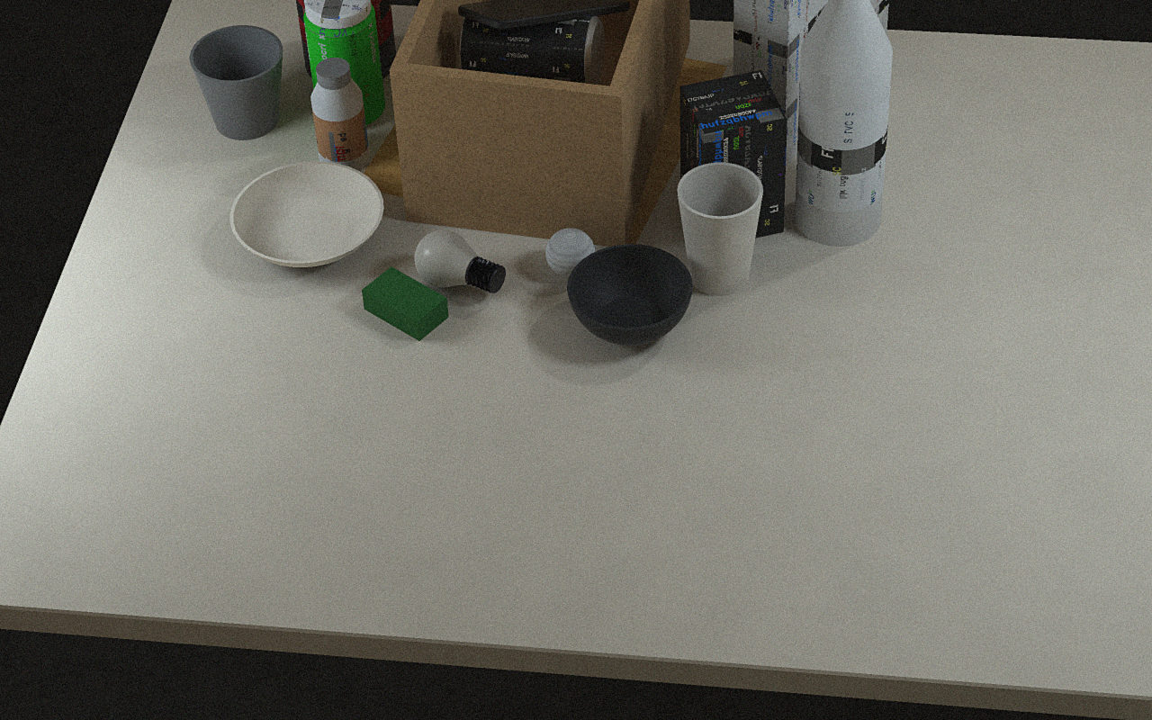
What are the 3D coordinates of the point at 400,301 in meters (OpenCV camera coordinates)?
(-0.149, -0.050, 2.097)

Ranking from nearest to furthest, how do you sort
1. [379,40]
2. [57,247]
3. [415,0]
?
[379,40], [57,247], [415,0]

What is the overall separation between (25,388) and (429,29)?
46.4cm

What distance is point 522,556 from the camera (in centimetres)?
192.0

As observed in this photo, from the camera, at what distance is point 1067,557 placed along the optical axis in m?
1.900

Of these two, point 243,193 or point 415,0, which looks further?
point 415,0

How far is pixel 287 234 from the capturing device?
219.1 cm

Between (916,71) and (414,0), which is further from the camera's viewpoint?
(414,0)

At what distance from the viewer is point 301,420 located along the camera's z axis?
2.032 m

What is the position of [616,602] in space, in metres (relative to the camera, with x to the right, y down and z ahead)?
(0.031, 0.185, 1.884)

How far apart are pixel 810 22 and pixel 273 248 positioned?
512 millimetres

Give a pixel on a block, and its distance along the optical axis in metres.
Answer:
[405, 303], 2.094 metres

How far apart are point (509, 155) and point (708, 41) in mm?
339

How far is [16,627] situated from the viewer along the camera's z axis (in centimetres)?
191.8

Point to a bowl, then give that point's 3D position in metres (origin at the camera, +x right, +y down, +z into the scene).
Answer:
(630,293), at (0.047, -0.057, 2.117)

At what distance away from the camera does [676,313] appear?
2045 millimetres

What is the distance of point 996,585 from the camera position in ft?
6.176

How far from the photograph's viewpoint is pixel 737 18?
7.052ft

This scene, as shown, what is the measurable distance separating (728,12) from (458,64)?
4.643 ft
